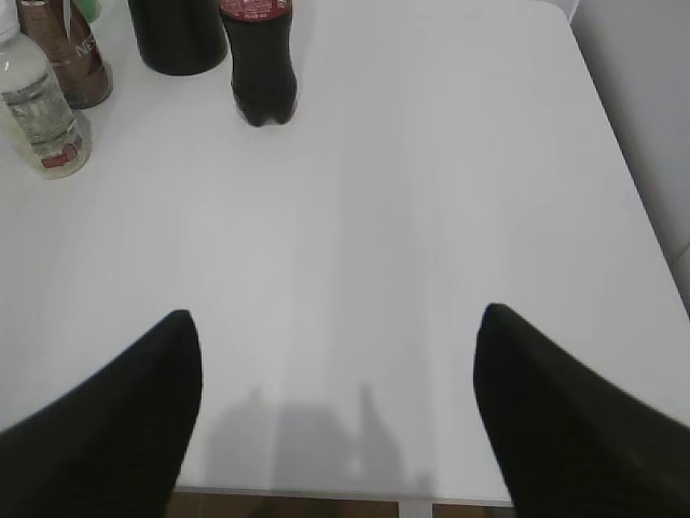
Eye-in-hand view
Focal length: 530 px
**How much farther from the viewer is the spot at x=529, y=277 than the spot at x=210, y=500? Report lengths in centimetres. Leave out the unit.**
9.3

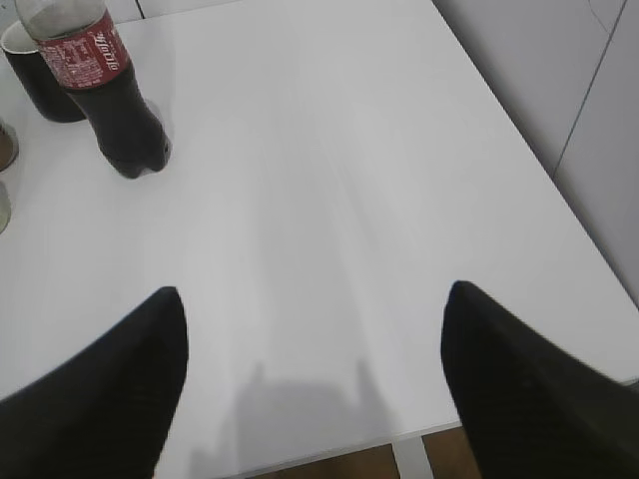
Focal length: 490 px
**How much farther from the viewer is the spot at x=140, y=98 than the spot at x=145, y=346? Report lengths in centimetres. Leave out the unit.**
35.6

